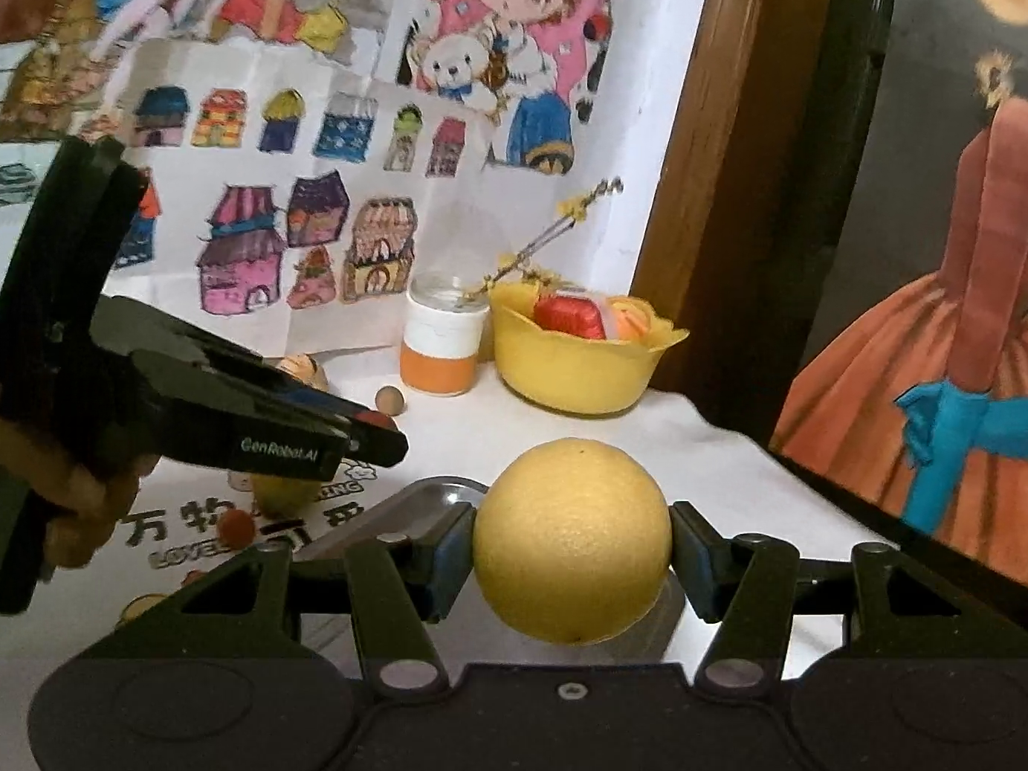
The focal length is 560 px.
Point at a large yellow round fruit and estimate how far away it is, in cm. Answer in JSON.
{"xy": [572, 540], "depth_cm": 11.3}
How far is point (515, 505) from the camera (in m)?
0.120
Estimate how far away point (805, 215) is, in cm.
74.2
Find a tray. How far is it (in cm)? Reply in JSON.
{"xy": [389, 514], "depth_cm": 34.9}
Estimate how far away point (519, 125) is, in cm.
55.4
